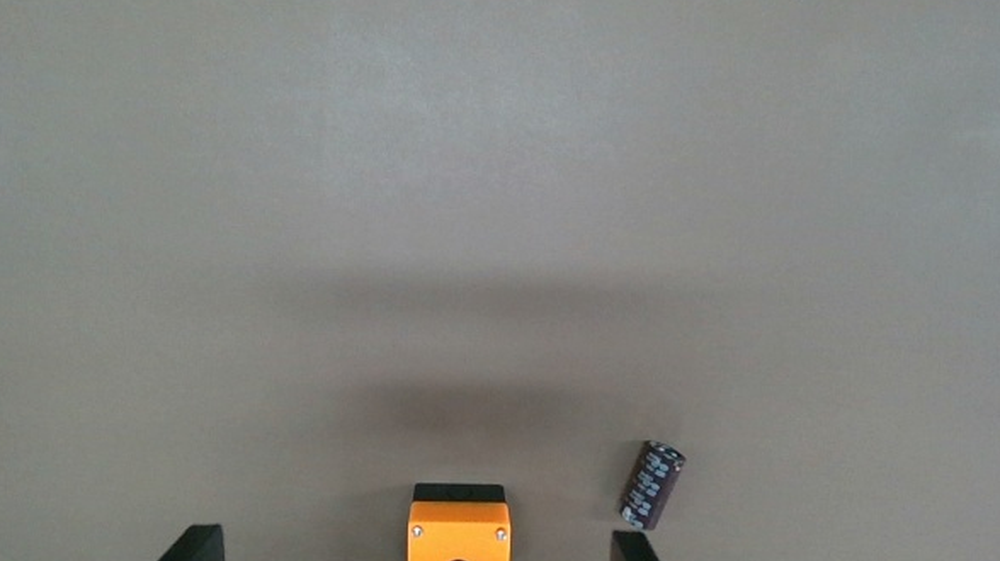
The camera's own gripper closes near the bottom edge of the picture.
Where does the orange box seen at <460, 524> sit laterally compared with the fingertips?

Probably 0.3 inches right.

would 5 inches of forward travel leave the gripper short of the orange box seen at <460, 524>
Return a boolean.

true

